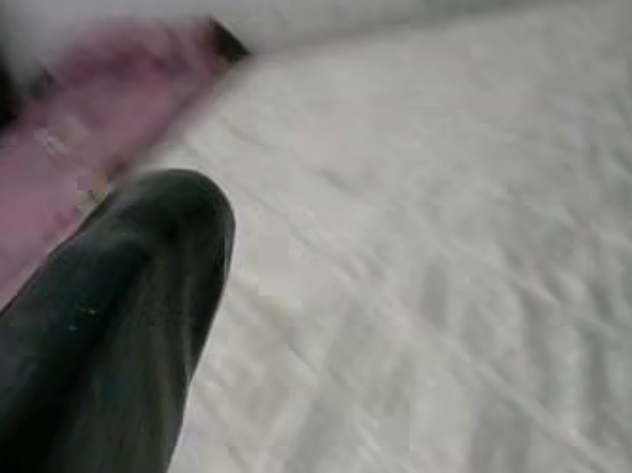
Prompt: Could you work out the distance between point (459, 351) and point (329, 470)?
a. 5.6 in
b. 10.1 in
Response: a.

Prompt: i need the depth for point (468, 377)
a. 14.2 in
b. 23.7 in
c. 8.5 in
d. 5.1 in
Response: b.

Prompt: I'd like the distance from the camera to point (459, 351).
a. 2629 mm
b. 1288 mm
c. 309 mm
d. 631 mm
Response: d.

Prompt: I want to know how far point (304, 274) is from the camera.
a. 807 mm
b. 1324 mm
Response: a.

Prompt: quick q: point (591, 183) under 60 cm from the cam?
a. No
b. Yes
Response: a.

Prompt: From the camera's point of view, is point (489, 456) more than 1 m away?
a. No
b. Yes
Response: a.

